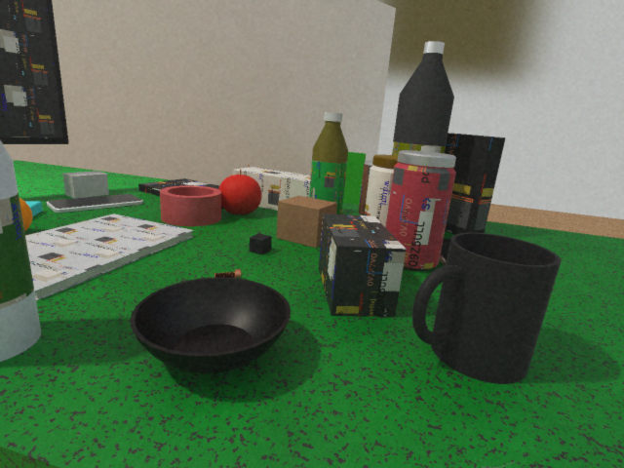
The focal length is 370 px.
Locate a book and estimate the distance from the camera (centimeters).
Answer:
(94,250), 44.4 centimeters

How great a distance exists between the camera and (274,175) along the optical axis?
733mm

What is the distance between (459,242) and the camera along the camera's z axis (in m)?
0.316

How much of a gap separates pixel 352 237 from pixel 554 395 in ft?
0.665

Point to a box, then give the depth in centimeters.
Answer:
(472,180), 63.0 centimeters

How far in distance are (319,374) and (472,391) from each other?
11.3cm

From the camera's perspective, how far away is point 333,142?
59.7cm

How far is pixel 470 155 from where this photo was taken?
62.9 centimetres

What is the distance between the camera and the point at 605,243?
0.692 metres

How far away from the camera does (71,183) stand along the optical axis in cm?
70.5

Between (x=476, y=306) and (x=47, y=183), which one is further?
(x=47, y=183)

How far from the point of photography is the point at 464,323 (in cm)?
27.9

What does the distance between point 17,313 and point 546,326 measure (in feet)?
1.520

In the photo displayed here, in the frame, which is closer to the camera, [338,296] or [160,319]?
[160,319]

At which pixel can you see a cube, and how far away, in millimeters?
(260, 244), 495 millimeters

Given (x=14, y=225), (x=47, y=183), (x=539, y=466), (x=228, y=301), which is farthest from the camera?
(x=47, y=183)

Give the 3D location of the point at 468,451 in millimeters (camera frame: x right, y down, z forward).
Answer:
(93, 130, 218)

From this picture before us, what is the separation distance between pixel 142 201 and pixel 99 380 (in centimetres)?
51.6

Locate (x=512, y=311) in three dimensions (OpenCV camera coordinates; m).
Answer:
(0.143, 0.055, 0.261)

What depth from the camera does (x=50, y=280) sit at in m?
0.362
